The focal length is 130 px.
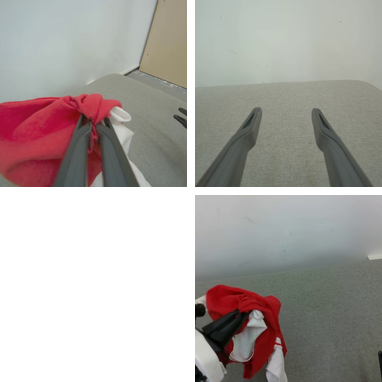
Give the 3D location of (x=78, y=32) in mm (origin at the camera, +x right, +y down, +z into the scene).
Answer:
(-80, -324, 667)

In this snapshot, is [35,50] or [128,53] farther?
[128,53]

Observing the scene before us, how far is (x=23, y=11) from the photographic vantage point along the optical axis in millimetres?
447

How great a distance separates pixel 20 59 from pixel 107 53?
1.936 ft

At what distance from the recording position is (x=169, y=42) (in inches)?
43.60

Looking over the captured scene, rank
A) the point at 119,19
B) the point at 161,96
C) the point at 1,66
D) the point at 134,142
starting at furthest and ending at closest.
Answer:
the point at 119,19
the point at 161,96
the point at 1,66
the point at 134,142

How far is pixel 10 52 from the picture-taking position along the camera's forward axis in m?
0.483

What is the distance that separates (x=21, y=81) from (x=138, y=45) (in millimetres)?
1059

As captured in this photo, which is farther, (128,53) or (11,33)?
(128,53)

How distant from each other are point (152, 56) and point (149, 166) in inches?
46.44

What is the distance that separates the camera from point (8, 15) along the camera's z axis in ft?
1.383

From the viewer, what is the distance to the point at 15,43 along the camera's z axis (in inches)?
18.88

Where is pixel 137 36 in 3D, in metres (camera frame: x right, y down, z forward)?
(0.391, -0.505, 1.112)

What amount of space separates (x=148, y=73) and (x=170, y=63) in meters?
0.237

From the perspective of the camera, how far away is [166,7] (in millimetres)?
994

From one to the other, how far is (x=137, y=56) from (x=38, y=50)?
3.346 ft

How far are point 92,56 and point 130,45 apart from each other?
18.24 inches

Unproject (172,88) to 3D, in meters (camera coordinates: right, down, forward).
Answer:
(0.775, -0.052, 1.251)

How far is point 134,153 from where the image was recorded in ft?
1.151

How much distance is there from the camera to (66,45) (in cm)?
65.0

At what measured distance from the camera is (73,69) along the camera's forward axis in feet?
2.480

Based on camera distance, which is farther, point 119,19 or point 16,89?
point 119,19

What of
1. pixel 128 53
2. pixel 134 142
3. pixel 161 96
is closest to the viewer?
pixel 134 142
